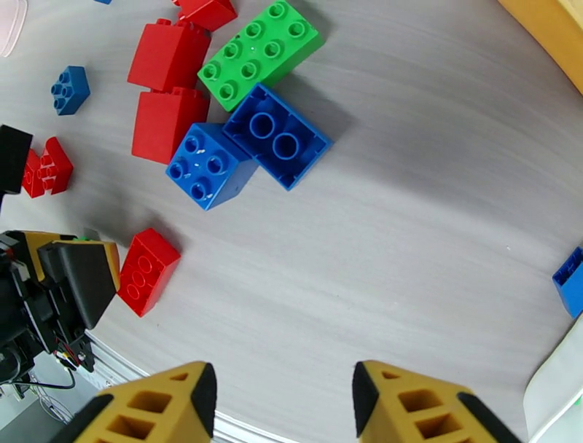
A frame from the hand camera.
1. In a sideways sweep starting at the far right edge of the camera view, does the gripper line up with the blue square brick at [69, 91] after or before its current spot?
after
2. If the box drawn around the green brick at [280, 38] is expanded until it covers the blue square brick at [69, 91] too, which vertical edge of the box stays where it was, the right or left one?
right
